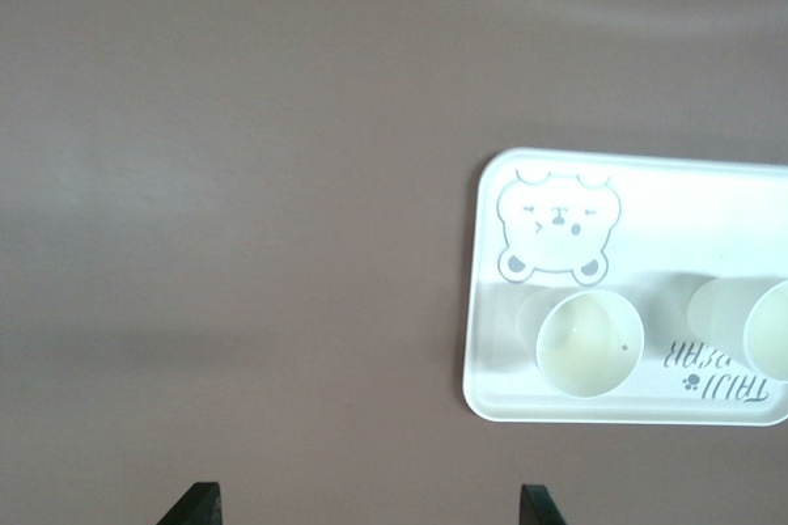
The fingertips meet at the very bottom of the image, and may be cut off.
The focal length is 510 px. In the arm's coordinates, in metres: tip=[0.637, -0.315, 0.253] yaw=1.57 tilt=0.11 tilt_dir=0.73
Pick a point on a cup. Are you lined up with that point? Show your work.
Cup: at (583, 339)
Going straight down, the gripper lands at: (365, 342)
Error right in the picture ≈ 0.183 m
Error up in the picture ≈ -0.004 m
Picture right, in the arm's axes = (cos(yaw), sin(yaw)) = (cos(1.57), sin(1.57)) = (0.001, 1.000)
Picture up, in the arm's axes = (-sin(yaw), cos(yaw)) = (-1.000, 0.001)
Move = error right · picture right + error up · picture up = 0.183 · (0.001, 1.000) + (-0.004) · (-1.000, 0.001) = (0.004, 0.183) m
New position = tip + move = (0.637, -0.315) + (0.004, 0.183) = (0.641, -0.132) m
Length of the move = √(0.004² + 0.183²) = 0.183 m
Lined up (within 0.02 m)? 0.183 ≥ 0.02, so no
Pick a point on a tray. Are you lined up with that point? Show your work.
Tray: at (652, 228)
Going straight down, the gripper lands at: (365, 342)
Error right in the picture ≈ 0.238 m
Error up in the picture ≈ 0.087 m
Picture right, in the arm's axes = (cos(yaw), sin(yaw)) = (cos(1.57), sin(1.57)) = (0.001, 1.000)
Picture up, in the arm's axes = (-sin(yaw), cos(yaw)) = (-1.000, 0.001)
Move = error right · picture right + error up · picture up = 0.238 · (0.001, 1.000) + 0.087 · (-1.000, 0.001) = (-0.087, 0.238) m
New position = tip + move = (0.637, -0.315) + (-0.087, 0.238) = (0.550, -0.077) m
Length of the move = √((-0.087)² + 0.238²) = 0.253 m
Lined up (within 0.02 m)? 0.253 ≥ 0.02, so no
